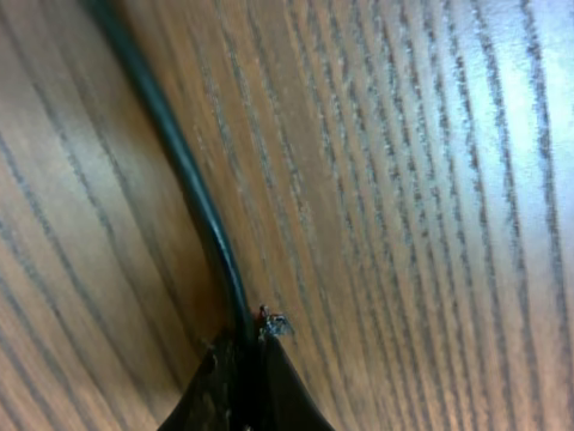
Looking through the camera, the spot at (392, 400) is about 0.105 metres away.
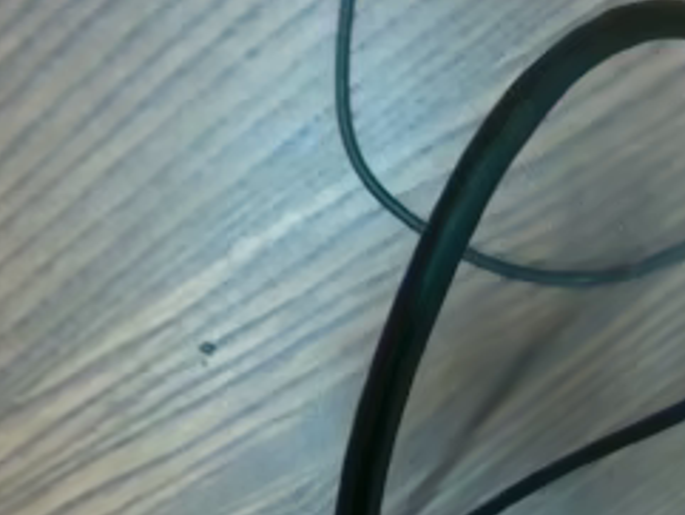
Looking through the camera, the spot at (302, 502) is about 0.282 metres away.
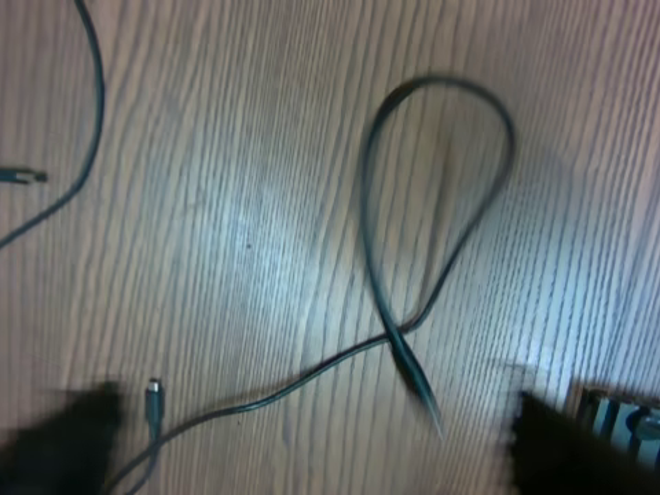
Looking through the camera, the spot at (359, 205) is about 0.300 metres away.
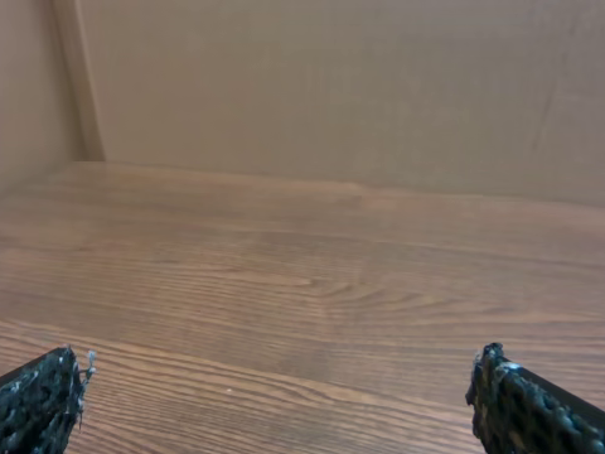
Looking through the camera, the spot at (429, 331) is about 0.352 metres away.
